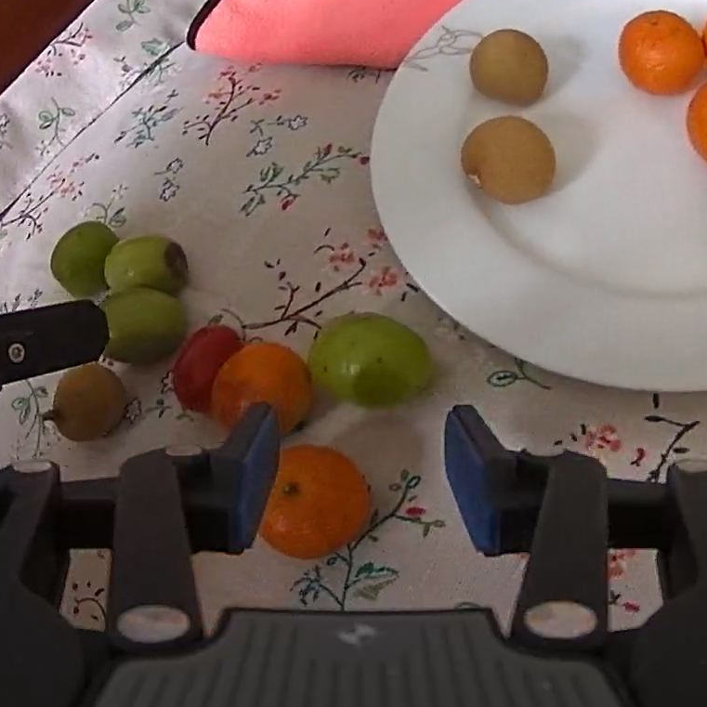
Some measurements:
Q1. When shrinking the frame from the right edge only, which survives the crop longest, the red cherry tomato at 207,347 or the brown kiwi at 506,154?
A) the brown kiwi B) the red cherry tomato
A1. B

Q2. Cropping steadily from the left border, which object starts losing pixels first: the red cherry tomato at 207,347 or the brown kiwi?
A) the brown kiwi B) the red cherry tomato
A2. B

